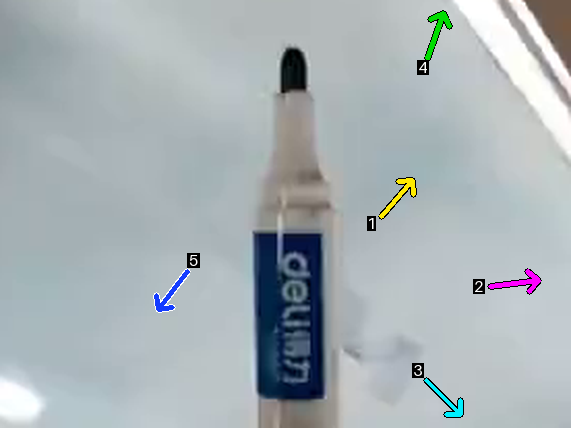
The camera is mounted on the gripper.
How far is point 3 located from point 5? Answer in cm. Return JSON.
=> {"answer_cm": 18.0}
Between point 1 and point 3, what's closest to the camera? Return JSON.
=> {"answer": "point 1"}
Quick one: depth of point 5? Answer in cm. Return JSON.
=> {"answer_cm": 28.6}
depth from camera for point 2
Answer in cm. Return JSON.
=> {"answer_cm": 32.5}
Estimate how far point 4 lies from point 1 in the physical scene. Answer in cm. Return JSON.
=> {"answer_cm": 6.0}
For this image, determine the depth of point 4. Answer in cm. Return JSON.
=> {"answer_cm": 22.7}
